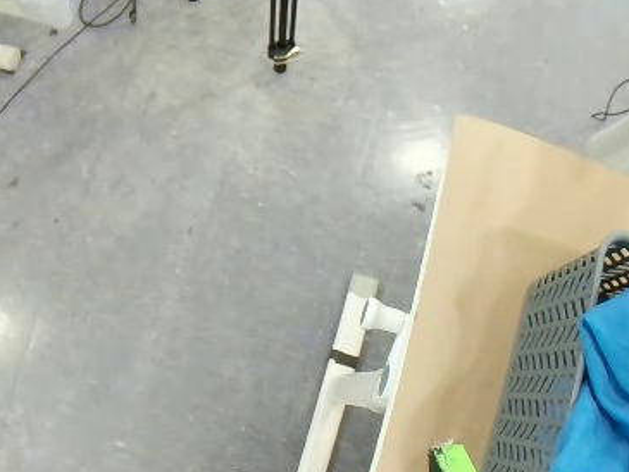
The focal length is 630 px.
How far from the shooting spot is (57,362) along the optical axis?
1271 millimetres

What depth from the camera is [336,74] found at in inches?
59.10

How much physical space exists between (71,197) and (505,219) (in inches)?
43.49

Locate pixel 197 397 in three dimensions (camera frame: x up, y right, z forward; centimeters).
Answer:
(-34.5, -25.0, 129.4)

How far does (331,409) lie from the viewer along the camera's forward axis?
4.196 feet

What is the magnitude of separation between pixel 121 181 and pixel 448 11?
960 millimetres

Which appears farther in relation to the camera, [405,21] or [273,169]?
[405,21]

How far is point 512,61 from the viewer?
1.580 metres

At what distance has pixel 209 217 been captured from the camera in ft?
4.537

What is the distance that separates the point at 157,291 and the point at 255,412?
34.0 centimetres

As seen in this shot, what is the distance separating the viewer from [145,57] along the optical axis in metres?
1.455

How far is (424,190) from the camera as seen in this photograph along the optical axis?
1460 millimetres

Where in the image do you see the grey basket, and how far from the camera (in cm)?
(533, 371), 44.2 cm

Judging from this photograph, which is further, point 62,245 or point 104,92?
point 104,92

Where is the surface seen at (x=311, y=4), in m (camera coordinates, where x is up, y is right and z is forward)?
(0.599, -0.003, 1.540)

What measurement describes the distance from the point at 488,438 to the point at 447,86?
3.941ft

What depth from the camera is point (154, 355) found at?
1.302m

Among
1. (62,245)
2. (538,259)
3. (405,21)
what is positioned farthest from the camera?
(405,21)
